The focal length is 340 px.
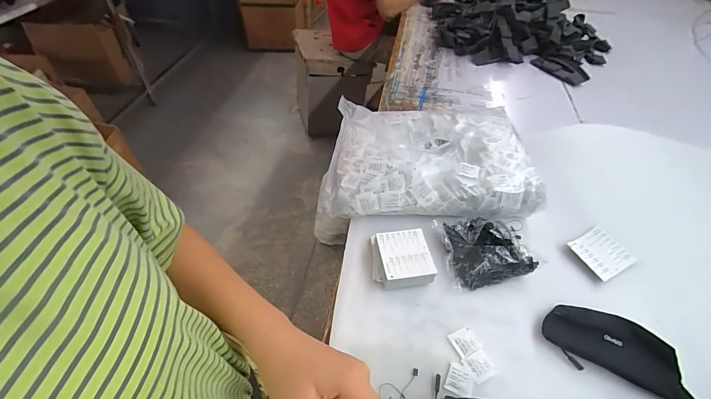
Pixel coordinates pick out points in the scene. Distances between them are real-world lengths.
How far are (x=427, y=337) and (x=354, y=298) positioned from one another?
0.458 ft

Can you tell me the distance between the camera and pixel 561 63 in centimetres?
124.1

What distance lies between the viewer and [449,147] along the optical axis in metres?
0.734

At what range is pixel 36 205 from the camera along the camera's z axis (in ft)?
0.567

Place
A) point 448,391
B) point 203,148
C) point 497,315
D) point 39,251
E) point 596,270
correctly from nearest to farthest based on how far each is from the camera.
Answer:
point 39,251, point 448,391, point 497,315, point 596,270, point 203,148

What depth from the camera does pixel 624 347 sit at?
53.3 cm

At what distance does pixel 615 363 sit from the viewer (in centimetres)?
52.7

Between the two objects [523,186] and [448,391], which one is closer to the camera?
[448,391]

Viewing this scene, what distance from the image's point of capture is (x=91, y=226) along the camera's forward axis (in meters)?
0.194

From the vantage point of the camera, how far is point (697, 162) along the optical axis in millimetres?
758

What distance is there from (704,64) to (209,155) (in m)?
2.595

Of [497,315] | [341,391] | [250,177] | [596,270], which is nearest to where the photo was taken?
[341,391]

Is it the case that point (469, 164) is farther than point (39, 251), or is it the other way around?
point (469, 164)

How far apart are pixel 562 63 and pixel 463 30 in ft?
1.285

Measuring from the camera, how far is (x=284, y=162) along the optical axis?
7.276ft

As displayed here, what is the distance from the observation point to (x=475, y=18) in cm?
134.8

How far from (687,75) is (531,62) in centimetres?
72.0

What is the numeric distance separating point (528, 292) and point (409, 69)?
34.26 inches

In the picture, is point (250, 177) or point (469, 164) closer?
point (469, 164)

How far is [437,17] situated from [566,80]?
0.661 m

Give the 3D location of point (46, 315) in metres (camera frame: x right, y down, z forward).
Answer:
(-0.144, 0.054, 0.156)

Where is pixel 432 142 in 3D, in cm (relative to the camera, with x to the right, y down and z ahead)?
(18.2, -13.5, 79.2)

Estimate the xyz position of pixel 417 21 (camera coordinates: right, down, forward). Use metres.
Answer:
(0.287, -0.821, 1.545)
